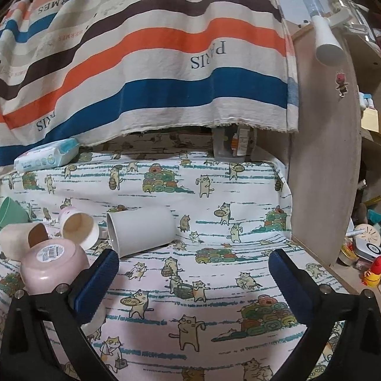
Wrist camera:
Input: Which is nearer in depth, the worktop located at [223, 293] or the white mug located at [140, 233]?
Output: The worktop.
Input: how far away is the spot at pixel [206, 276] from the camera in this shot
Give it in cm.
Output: 25.1 cm.
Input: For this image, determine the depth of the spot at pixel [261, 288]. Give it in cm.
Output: 21.7 cm.
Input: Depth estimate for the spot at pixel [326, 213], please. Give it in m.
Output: 0.263 m.
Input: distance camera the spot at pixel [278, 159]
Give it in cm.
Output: 42.3 cm.
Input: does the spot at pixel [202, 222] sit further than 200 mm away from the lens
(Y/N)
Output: Y.
